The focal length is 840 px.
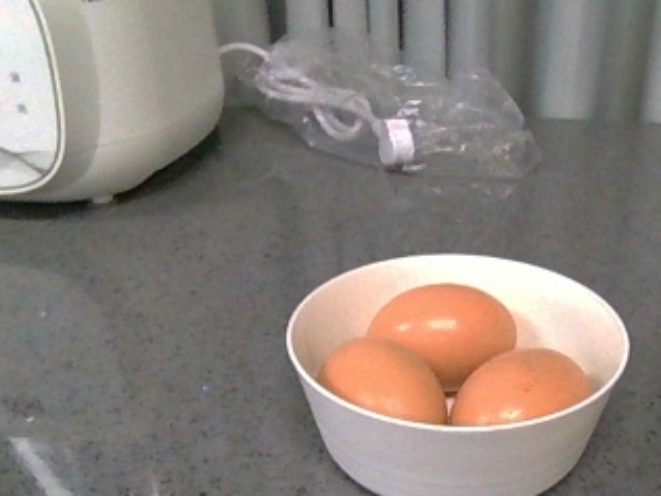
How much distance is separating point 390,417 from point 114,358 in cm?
16.8

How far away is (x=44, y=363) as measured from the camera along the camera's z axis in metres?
0.367

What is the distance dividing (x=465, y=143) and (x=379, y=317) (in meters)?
0.272

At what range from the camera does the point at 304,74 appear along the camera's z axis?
671mm

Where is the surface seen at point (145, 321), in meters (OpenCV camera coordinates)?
(-0.086, 0.035, 0.398)

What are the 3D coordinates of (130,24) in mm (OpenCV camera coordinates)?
(-109, -122, 487)

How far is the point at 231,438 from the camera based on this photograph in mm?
311

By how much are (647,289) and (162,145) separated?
0.985ft

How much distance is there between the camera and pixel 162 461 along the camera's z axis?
302mm

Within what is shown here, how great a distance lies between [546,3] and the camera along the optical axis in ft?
2.220

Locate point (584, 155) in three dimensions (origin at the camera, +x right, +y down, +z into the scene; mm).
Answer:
(184, -66, 597)

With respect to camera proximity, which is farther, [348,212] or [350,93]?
[350,93]

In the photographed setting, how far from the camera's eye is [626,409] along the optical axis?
0.314 meters

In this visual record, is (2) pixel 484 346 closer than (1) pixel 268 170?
Yes

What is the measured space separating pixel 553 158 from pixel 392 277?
30.3cm

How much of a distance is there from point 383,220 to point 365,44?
22.3 centimetres

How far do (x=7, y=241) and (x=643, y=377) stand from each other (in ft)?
1.147

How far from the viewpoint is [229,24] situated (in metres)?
0.706

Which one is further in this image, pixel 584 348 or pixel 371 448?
pixel 584 348

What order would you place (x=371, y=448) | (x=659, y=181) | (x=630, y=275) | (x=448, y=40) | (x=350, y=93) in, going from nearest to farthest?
(x=371, y=448), (x=630, y=275), (x=659, y=181), (x=350, y=93), (x=448, y=40)

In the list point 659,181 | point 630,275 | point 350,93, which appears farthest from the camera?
point 350,93

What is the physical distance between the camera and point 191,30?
1.810 ft

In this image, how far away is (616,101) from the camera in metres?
0.703
